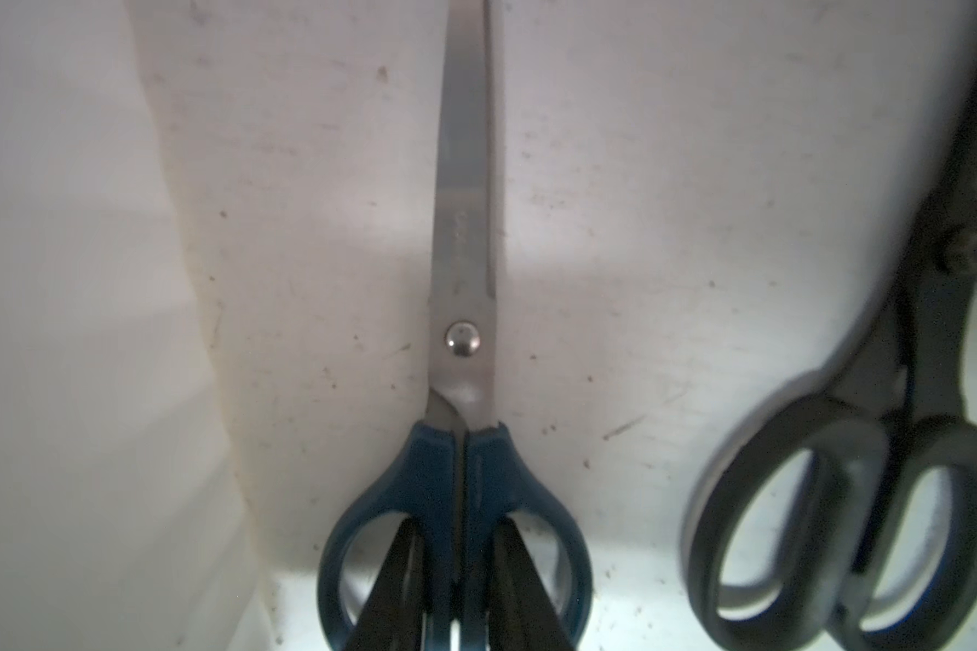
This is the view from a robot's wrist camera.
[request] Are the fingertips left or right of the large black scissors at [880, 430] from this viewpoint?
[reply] Left.
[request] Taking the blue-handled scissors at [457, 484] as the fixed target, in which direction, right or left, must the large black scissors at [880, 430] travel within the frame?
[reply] Left.
